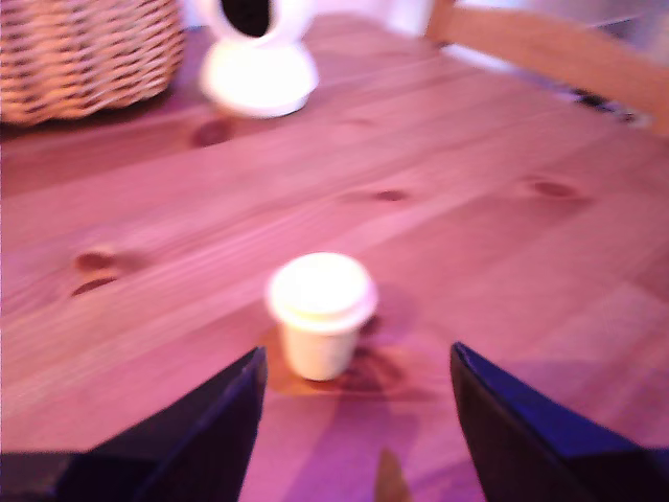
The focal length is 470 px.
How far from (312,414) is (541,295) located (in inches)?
5.06

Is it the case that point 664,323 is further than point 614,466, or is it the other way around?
point 664,323

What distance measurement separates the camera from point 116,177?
0.282m

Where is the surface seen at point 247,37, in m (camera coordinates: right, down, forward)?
(-0.058, -0.145, 0.323)

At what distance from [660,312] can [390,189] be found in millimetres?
153

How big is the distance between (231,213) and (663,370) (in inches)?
8.53

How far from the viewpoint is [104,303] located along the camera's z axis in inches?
8.13

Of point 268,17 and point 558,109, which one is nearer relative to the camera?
point 268,17

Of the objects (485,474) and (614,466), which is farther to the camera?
(485,474)

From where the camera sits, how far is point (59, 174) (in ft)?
0.920

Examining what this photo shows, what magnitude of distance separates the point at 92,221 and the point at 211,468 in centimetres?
19.4

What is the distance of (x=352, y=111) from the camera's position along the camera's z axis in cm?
38.0

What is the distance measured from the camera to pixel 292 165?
30.8cm

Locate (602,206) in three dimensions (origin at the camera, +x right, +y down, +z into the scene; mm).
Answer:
(167, -28, 297)

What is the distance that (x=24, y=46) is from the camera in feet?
0.888

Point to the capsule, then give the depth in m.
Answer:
(318, 314), 0.154 m

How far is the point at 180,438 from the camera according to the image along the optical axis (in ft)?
0.279

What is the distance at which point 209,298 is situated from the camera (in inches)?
8.39
